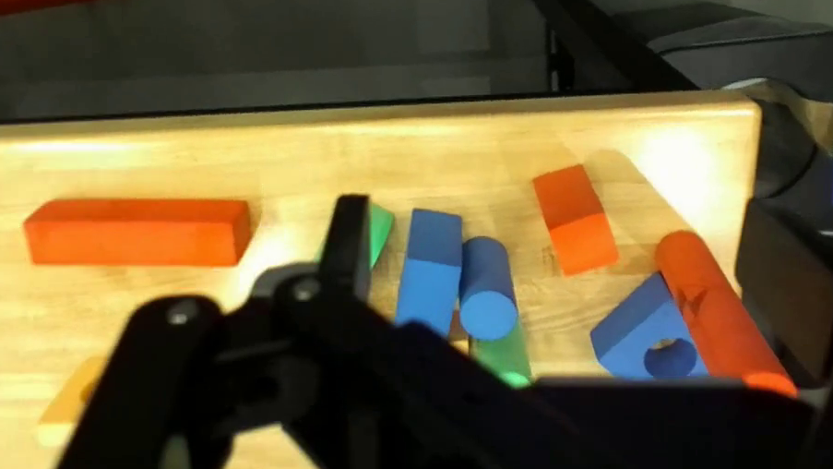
**Trimming the picture strip by strip from its bottom, does the upright red cylinder at (723,318) survive longer than the red block at (577,221)?
(A) no
(B) yes**
A

**For someone standing behind the camera and facing the same way, is the short blue cylinder at (485,285) to their right or left of the upright red cylinder at (723,318)?
(A) left
(B) right**
A

**To grab the red block at (577,221) from the side while staying clear of the upright red cylinder at (723,318), approach from its right or left side, camera's view?
(A) left
(B) right**
A

